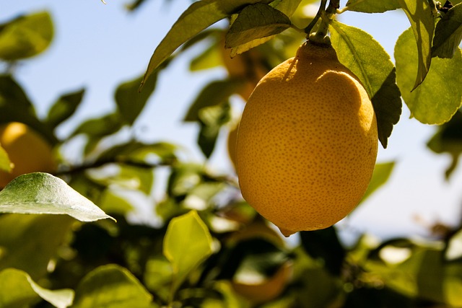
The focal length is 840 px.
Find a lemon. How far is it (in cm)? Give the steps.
Pixel: (306, 141)
Endpoints: (294, 232), (320, 45)
Span in pixels = sqrt((320 - 294)^2 + (232 - 45)^2) = 189 px
True span ≈ 8.6 cm
Distance = focal length * true span / span in pixels = 840 * 8.6 / 189 = 38.2 cm
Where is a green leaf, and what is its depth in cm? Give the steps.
Pixel: (370, 73)
Endpoints: (334, 21), (395, 123)
Span in pixels = sqrt((395 - 334)^2 + (123 - 21)^2) = 119 px
True span ≈ 5.8 cm
Distance = focal length * true span / span in pixels = 840 * 5.8 / 119 = 40.9 cm
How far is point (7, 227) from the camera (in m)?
0.523
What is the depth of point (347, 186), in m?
0.384
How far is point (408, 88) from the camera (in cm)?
42.7
